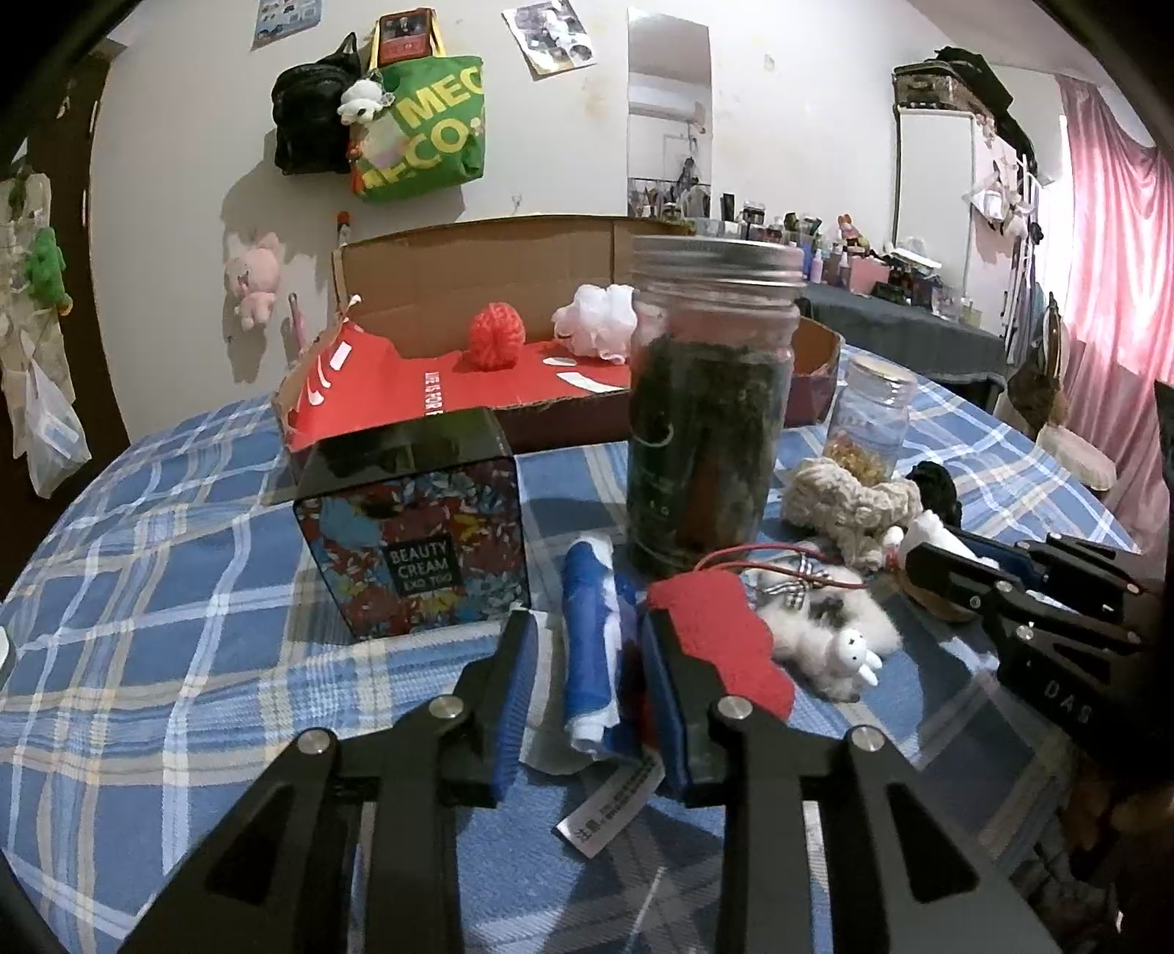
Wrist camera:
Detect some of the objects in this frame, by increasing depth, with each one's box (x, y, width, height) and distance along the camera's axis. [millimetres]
blue and white tube: [562, 536, 60, 222]; 119 mm
large glass jar: [627, 236, 178, 342]; 127 mm
white fluffy toy: [756, 567, 146, 135]; 128 mm
beige scrunchie: [782, 457, 141, 115]; 182 mm
small glass jar: [823, 354, 93, 133]; 194 mm
red mesh ball: [468, 302, 57, 69]; 360 mm
red cardboard box: [274, 216, 398, 245]; 412 mm
pink plush toy: [225, 233, 56, 98]; 809 mm
small glass jar: [742, 201, 23, 25]; 1007 mm

